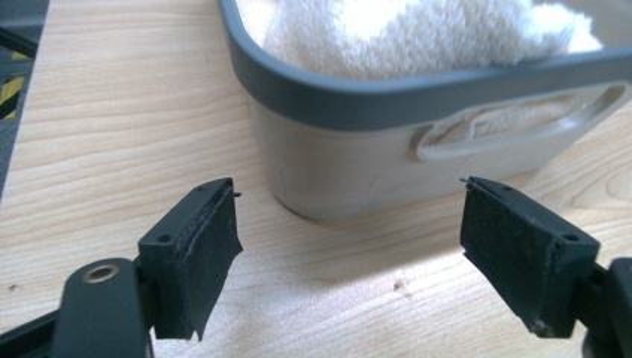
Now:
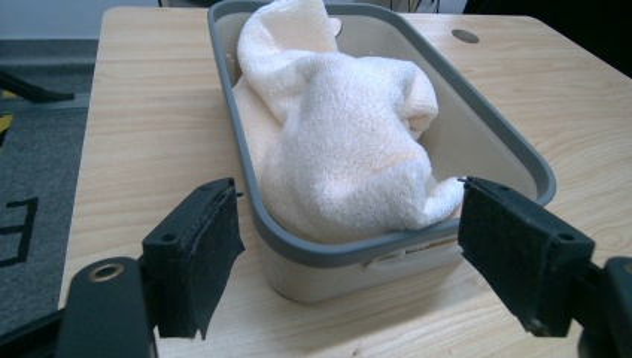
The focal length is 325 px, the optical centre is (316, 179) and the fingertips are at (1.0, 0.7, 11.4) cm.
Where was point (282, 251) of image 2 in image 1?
[286, 108]
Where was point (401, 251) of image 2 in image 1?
[474, 118]
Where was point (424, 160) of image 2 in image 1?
out of view
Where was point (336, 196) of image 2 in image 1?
[367, 29]
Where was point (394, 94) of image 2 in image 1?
out of view
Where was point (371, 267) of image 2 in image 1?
[423, 153]
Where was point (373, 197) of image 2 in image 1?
[434, 6]
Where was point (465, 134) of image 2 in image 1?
out of view
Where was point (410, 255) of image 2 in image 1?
[480, 140]
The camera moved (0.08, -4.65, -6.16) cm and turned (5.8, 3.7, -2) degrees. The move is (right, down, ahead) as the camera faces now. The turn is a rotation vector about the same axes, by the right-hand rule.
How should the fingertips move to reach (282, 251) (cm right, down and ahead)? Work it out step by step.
Same point in image 1: (286, 108)
Lens distortion: small
With the camera's turn undone = (286, 108) rotated by (-5.8, -3.7, 2) degrees = (267, 140)
Parallax in y = 140 − 251 = -111 px
Pixels from centre = 140 − 179 = -39 px
Depth = (focal length × move down − pixels from centre × move ahead) / parallax = (325 × (-4.65) − (-39) × (-6.16)) / (-111) = (-1511.25 − 240.24) / (-111) = -1751.49 / (-111) = 15.8 cm
Right of the camera = (x − centre x) × depth / focal length = (282 − 316) × 15.8 / 325 = -1.7 cm
Down from the camera = (y − centre y) × depth / focal length = (251 − 179) × 15.8 / 325 = 3.5 cm
Offset = (right, down, depth) − fingertips = (-1.7, 3.5, 15.8) − (1.0, 0.7, 11.4) = (-2.7, 2.8, 4.4) cm
Would the fingertips close on that exact spot? no
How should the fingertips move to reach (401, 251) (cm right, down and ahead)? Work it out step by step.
Same point in image 1: (474, 118)
Lens distortion: small
With the camera's turn undone = (474, 118) rotated by (-5.8, -3.7, 2) degrees = (448, 158)
Parallax in y = 158 − 251 = -93 px
Pixels from centre = 158 − 179 = -21 px
Depth = (focal length × move down − pixels from centre × move ahead) / parallax = (325 × (-4.65) − (-21) × (-6.16)) / (-93) = (-1511.25 − 129.36) / (-93) = -1640.61 / (-93) = 17.6 cm
Right of the camera = (x − centre x) × depth / focal length = (401 − 316) × 17.6 / 325 = 4.6 cm
Down from the camera = (y − centre y) × depth / focal length = (251 − 179) × 17.6 / 325 = 3.9 cm
Offset = (right, down, depth) − fingertips = (4.6, 3.9, 17.6) − (1.0, 0.7, 11.4) = (3.6, 3.2, 6.2) cm
Would the fingertips close on that exact spot? no
